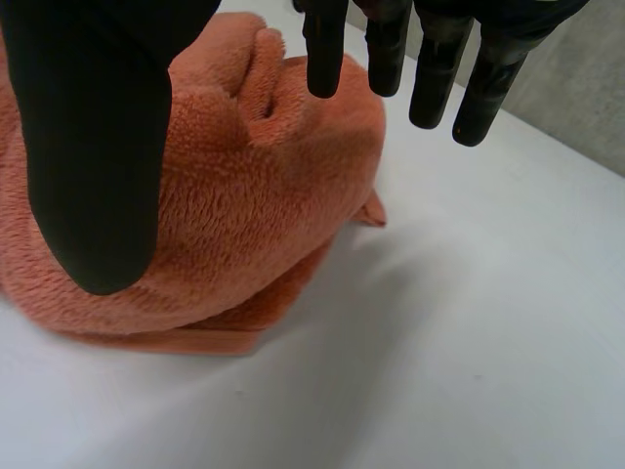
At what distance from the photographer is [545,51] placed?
563mm

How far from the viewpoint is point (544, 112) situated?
22.99 inches

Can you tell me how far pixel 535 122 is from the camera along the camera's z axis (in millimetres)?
596

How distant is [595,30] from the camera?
0.517 m

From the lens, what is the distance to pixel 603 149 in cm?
54.3

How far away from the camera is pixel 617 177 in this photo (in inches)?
20.38

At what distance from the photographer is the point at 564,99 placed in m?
0.560

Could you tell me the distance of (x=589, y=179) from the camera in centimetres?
47.5

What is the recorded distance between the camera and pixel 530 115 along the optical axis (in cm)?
59.8
